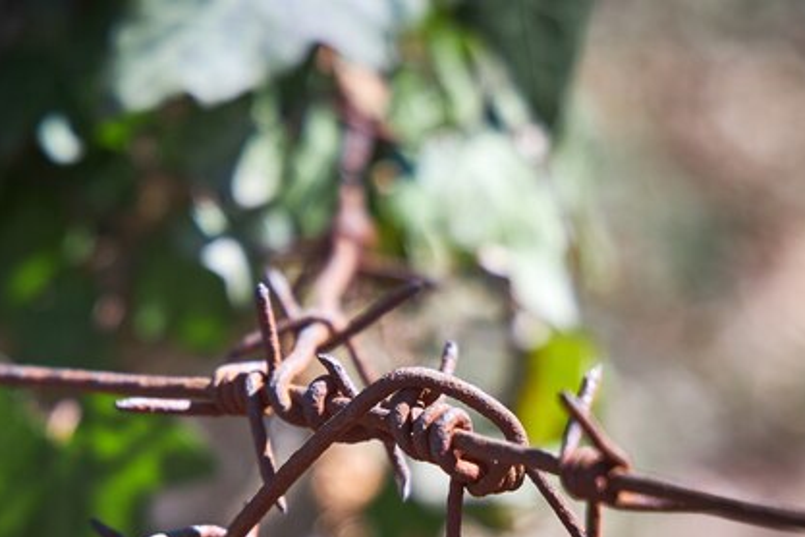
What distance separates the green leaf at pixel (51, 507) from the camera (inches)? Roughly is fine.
22
